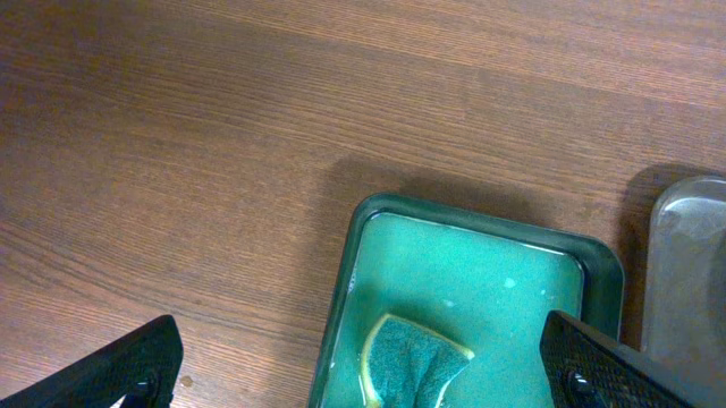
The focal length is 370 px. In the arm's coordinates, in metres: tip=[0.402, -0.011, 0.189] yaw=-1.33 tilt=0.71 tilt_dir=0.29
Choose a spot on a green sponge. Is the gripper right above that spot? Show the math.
Green sponge: pixel (414, 360)
Spot straight below the gripper: (373, 312)
Error right in the image ~ 0.028 m
Error up in the image ~ -0.030 m
Image right, in the arm's axes = (cos(yaw), sin(yaw)) = (cos(-1.33), sin(-1.33)) = (0.238, -0.971)
Image up, in the arm's axes = (-sin(yaw), cos(yaw)) = (0.971, 0.238)
Move = error right * image right + error up * image up = 0.028 * (0.238, -0.971) + (-0.030) * (0.971, 0.238) = (-0.022, -0.034) m
New position = tip + move = (0.402, -0.011) + (-0.022, -0.034) = (0.380, -0.045) m
Length of the move = sqrt((-0.022)**2 + (-0.034)**2) = 0.040 m
Lined up (within 0.02 m)? 0.040 >= 0.02, so no
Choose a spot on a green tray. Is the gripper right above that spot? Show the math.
Green tray: pixel (391, 209)
Spot straight below the gripper: (373, 312)
Error right in the image ~ 0.014 m
Error up in the image ~ 0.079 m
Image right, in the arm's axes = (cos(yaw), sin(yaw)) = (cos(-1.33), sin(-1.33)) = (0.238, -0.971)
Image up, in the arm's axes = (-sin(yaw), cos(yaw)) = (0.971, 0.238)
Move = error right * image right + error up * image up = 0.014 * (0.238, -0.971) + 0.079 * (0.971, 0.238) = (0.080, 0.005) m
New position = tip + move = (0.402, -0.011) + (0.080, 0.005) = (0.482, -0.006) m
Length of the move = sqrt(0.080**2 + 0.005**2) = 0.080 m
Lined up (within 0.02 m)? 0.080 >= 0.02, so no
